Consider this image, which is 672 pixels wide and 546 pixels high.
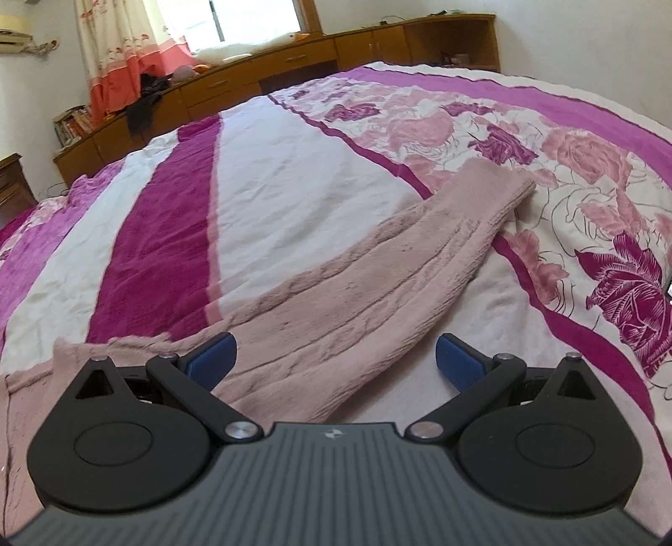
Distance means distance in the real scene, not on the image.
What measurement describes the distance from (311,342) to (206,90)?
2250mm

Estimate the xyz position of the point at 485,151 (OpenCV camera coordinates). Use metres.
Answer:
(0.158, -0.116, 0.289)

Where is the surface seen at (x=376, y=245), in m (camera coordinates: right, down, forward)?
(0.032, -0.013, 0.239)

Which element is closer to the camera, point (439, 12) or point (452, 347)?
point (452, 347)

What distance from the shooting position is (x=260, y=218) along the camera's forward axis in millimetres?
323

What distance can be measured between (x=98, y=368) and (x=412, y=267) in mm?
191

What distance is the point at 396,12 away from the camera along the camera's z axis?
2127 millimetres

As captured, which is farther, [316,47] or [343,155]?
[316,47]

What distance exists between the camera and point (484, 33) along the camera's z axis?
4.759ft

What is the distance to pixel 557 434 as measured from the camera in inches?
1.75

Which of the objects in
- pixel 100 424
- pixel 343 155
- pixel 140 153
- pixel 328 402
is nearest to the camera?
pixel 100 424

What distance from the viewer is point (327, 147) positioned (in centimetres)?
42.9

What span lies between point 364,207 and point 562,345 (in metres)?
0.203

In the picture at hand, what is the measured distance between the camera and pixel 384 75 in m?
0.890

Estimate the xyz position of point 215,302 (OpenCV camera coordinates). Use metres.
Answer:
(-0.096, 0.033, 0.237)

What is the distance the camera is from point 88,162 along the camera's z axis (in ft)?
5.725

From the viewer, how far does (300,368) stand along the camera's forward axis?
0.177 metres

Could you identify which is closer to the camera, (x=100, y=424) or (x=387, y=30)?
(x=100, y=424)

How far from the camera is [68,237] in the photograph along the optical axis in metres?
0.548

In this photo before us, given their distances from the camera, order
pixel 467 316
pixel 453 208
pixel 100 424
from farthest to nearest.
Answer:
pixel 453 208 > pixel 467 316 > pixel 100 424

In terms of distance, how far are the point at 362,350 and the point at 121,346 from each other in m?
0.170

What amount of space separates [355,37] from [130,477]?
8.192ft

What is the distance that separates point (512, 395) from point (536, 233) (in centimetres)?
17.4
